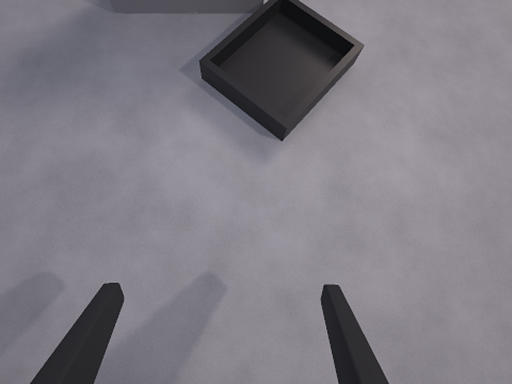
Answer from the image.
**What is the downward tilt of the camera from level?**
Approximately 73 deg

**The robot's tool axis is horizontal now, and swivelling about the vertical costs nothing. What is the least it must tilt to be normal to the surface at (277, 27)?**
Approximately 90 deg

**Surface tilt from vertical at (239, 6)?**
Approximately 0 deg

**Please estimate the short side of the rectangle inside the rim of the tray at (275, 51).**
Approximately 6.6 cm

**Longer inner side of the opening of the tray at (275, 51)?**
Approximately 8.0 cm

